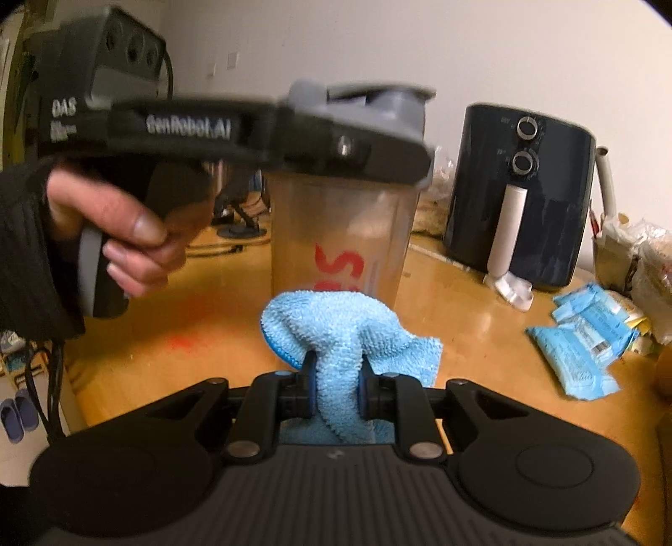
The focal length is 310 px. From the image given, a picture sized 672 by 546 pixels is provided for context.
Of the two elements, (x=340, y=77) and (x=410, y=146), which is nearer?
(x=410, y=146)

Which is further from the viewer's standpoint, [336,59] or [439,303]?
[336,59]

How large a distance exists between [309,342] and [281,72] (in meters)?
1.454

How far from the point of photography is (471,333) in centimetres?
32.0

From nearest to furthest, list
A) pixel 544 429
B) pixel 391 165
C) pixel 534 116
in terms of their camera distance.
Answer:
pixel 544 429, pixel 391 165, pixel 534 116

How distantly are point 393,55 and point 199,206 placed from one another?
1.065m

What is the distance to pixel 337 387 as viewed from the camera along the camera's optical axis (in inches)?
4.30

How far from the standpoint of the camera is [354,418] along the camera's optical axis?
0.354 feet

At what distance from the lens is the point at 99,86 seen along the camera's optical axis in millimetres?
92

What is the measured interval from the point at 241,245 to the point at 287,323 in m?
0.397

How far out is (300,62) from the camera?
1.089 m

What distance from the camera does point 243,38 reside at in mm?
1230

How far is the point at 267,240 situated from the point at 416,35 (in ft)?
2.947

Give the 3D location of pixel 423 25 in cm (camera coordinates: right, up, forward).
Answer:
(30.2, 86.9, 75.2)

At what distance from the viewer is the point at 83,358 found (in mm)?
210

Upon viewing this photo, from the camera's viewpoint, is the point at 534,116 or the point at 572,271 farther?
the point at 572,271

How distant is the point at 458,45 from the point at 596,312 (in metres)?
0.894

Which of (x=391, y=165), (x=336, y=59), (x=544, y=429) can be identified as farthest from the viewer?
(x=336, y=59)

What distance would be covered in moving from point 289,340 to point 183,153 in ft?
0.264

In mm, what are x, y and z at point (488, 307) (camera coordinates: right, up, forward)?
(207, -32, 382)

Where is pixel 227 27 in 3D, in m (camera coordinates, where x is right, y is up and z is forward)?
(-0.623, 1.491, 1.279)

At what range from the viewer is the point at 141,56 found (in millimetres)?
117

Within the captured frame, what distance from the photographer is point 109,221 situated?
0.124m
